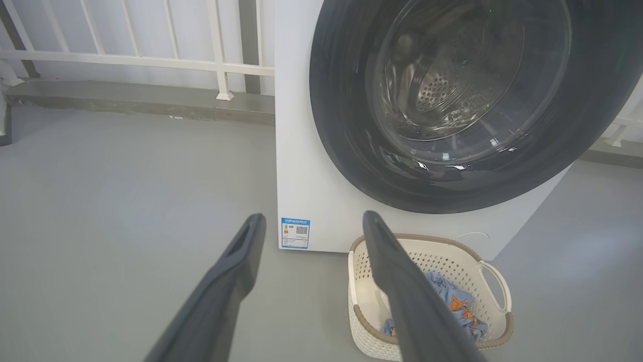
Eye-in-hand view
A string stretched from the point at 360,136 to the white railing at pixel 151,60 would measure 110.3 centimetres.
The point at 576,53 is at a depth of 33.1 centimetres.
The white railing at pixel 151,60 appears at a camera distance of 104.6 centimetres.
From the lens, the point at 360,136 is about 40.9 centimetres away.
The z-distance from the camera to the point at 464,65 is 40.7 centimetres.
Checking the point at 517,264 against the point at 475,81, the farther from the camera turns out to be the point at 517,264.
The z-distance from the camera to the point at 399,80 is 41.5 centimetres.
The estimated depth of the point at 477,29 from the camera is 36.7 centimetres.
